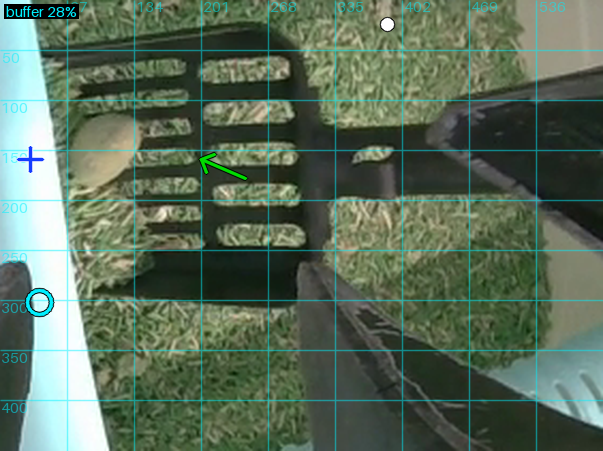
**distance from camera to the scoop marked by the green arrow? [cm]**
29.7

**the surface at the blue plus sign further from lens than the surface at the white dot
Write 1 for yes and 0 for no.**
0

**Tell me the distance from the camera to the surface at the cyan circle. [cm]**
22.9

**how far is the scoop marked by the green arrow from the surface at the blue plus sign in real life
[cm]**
9.3

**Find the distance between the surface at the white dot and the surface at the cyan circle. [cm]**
22.9

